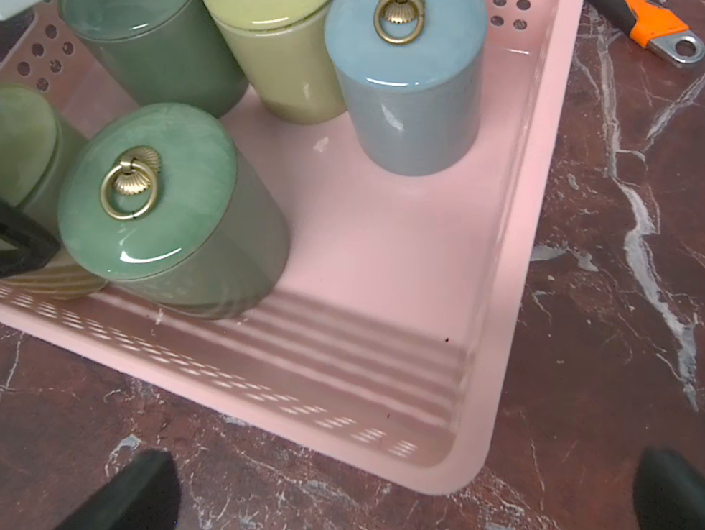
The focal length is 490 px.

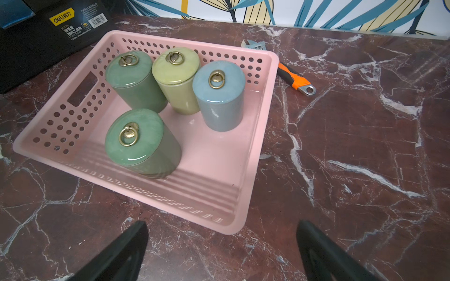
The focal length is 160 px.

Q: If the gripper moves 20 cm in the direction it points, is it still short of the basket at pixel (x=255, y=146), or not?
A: No.
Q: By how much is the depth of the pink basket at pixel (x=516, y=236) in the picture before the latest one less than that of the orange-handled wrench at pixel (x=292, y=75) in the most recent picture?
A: 13.2 cm.
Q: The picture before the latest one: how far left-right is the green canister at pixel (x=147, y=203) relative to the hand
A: Left by 10.5 cm.
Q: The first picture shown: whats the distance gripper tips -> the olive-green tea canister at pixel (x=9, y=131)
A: 22.9 cm.
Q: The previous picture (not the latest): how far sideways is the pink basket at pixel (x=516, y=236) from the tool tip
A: Right by 4.3 cm.
